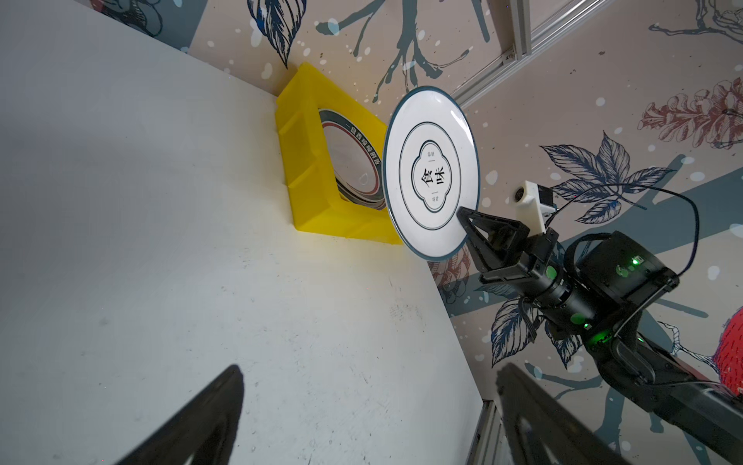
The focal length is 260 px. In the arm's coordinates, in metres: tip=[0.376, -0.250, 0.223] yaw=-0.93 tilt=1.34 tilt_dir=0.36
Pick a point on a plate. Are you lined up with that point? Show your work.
Plate: pixel (429, 160)
Spot straight below the gripper: (154, 436)
Offset right in the image ≈ 0.100 m
Offset up in the image ≈ 0.231 m
Image right, in the arm's axes = (cos(yaw), sin(yaw)) = (cos(-0.93), sin(-0.93)) = (0.598, -0.802)
Image up, in the arm's axes = (-sin(yaw), cos(yaw)) = (0.802, 0.598)
Move = offset right × image right + offset up × image up = 0.100 × (0.598, -0.802) + 0.231 × (0.802, 0.598) = (0.245, 0.058) m
Target = tip + move = (0.376, -0.250) + (0.245, 0.058) = (0.621, -0.192) m
Distance to move = √(0.245² + 0.058²) = 0.252 m
Lined up (within 0.02 m)? 0.252 ≥ 0.02, so no
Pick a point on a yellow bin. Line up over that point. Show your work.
Yellow bin: pixel (323, 212)
Spot straight below the gripper: (154, 436)
Offset right in the image ≈ 0.067 m
Offset up in the image ≈ 0.224 m
Image right, in the arm's axes = (cos(yaw), sin(yaw)) = (cos(-0.93), sin(-0.93)) = (0.598, -0.802)
Image up, in the arm's axes = (-sin(yaw), cos(yaw)) = (0.802, 0.598)
Move = offset right × image right + offset up × image up = 0.067 × (0.598, -0.802) + 0.224 × (0.802, 0.598) = (0.220, 0.080) m
Target = tip + move = (0.376, -0.250) + (0.220, 0.080) = (0.596, -0.170) m
Distance to move = √(0.220² + 0.080²) = 0.234 m
Already lined up (within 0.02 m)? 0.234 ≥ 0.02, so no
